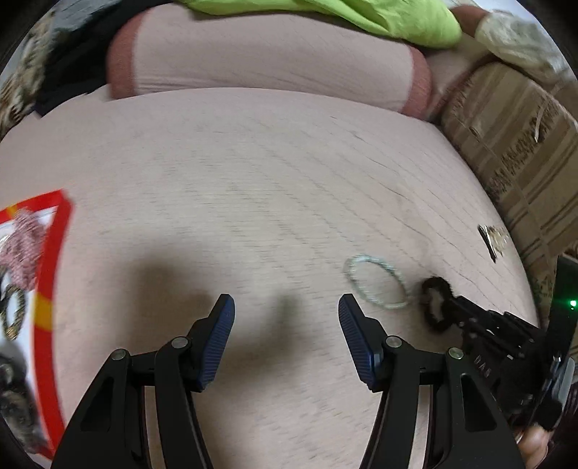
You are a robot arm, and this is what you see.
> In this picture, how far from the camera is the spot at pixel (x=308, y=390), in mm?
130mm
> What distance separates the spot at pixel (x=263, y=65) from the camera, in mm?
329mm
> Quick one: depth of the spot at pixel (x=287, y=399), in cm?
12.4cm
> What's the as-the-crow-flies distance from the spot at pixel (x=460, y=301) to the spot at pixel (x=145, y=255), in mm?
292mm
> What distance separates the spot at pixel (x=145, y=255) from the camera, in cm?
15.4cm
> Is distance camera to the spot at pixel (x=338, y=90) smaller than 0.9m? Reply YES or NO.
YES
